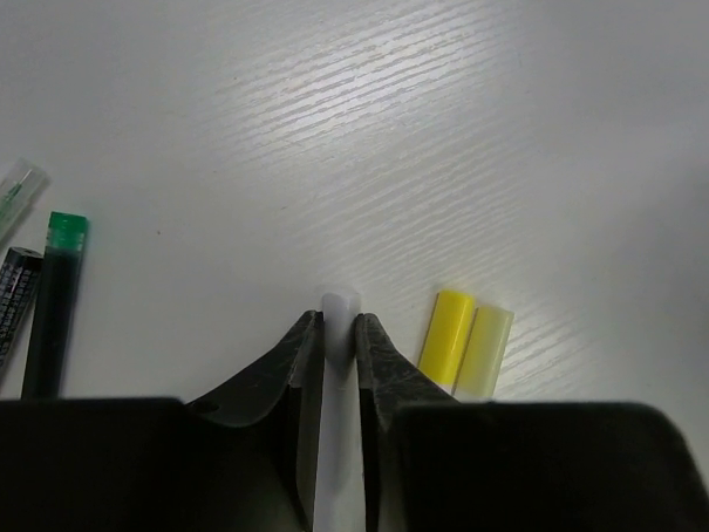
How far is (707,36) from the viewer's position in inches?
6.56

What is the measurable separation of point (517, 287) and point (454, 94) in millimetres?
70

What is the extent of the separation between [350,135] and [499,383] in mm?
100

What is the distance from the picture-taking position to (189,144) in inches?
5.72

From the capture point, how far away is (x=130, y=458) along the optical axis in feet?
0.104

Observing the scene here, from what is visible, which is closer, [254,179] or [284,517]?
[284,517]

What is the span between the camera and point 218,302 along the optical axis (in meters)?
0.148

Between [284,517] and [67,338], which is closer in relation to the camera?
[284,517]

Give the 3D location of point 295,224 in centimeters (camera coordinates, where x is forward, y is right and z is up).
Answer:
(15.0, -1.9, 1.4)

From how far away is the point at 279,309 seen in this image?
0.494 ft

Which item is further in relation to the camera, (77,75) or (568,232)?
(568,232)

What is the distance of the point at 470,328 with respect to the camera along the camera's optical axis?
15.7 centimetres

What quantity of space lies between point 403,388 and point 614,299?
0.391 ft

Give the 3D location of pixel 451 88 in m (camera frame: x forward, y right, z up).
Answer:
(0.155, 0.033, 0.060)

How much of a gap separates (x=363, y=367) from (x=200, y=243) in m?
0.077

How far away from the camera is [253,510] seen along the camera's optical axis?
0.061m

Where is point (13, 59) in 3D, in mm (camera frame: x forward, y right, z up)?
(138, -102, 62)

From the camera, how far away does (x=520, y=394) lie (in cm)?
16.2

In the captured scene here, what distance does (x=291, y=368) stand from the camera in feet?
0.312

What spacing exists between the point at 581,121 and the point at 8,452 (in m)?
0.179

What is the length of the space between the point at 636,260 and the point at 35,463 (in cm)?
18.5

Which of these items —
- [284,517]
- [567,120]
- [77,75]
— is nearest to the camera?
[284,517]

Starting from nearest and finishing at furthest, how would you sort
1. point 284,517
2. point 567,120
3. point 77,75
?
point 284,517
point 77,75
point 567,120
